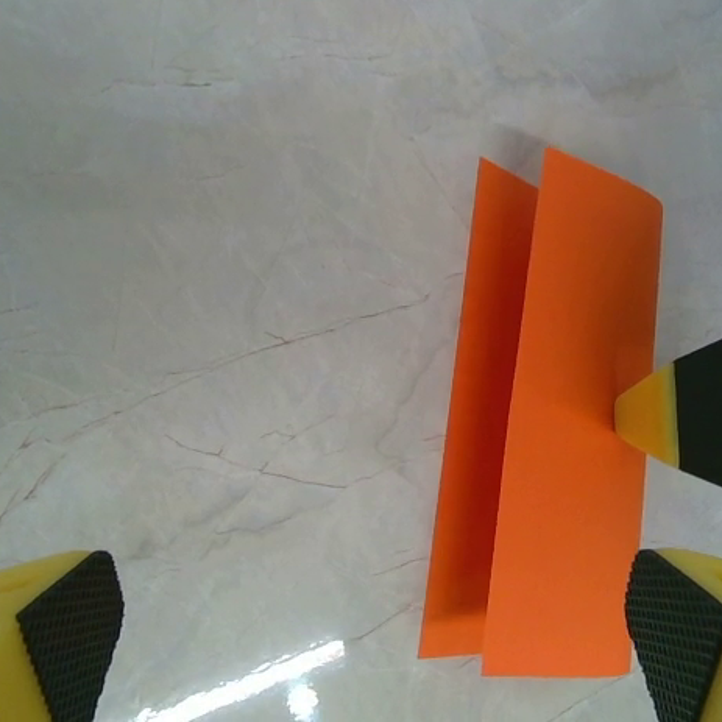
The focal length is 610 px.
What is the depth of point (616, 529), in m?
0.239
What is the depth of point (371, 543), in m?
0.204
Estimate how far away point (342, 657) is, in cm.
19.5
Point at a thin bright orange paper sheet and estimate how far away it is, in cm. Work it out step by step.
Position in the image: (540, 496)
Edges: (523, 674), (564, 155)
Apparent size = √((564 - 523)² + (674 - 155)²) = 521 px
Physical size ≈ 19.1 cm
Depth = focal length × physical size / apparent size = 610 × 19.1 / 521 = 22.4 cm
